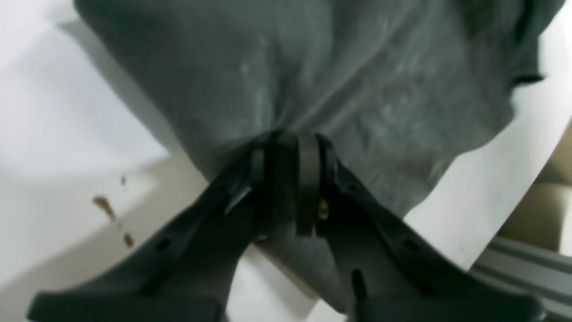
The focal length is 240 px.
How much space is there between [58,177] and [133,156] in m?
0.027

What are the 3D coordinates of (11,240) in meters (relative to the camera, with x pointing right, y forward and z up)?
(-0.106, 0.090, -0.029)

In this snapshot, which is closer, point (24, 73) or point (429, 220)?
point (24, 73)

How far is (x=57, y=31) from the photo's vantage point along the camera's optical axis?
0.298 feet

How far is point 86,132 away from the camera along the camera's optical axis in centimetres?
9.8

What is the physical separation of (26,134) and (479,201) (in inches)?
12.71

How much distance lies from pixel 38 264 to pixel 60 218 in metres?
0.020

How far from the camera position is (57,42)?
9.1 cm

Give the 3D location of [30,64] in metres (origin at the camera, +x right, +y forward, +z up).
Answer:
(-0.096, 0.087, 0.037)

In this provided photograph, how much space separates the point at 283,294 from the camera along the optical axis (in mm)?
141

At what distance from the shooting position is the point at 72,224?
9.8cm

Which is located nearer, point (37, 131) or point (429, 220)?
point (37, 131)

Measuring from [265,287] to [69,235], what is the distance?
0.094 m

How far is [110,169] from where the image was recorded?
0.335ft

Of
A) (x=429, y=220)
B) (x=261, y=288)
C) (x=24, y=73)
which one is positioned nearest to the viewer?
(x=24, y=73)

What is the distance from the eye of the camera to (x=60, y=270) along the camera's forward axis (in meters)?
0.097

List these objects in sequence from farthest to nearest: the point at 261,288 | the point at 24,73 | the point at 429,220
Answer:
the point at 429,220, the point at 261,288, the point at 24,73

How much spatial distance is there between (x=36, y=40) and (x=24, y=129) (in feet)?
0.110

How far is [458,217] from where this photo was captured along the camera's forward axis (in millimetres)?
225

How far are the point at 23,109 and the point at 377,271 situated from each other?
132mm

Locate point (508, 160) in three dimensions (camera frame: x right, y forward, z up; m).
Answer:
(0.229, 0.253, 0.003)

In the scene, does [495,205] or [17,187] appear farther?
[495,205]

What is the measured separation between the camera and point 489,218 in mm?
246
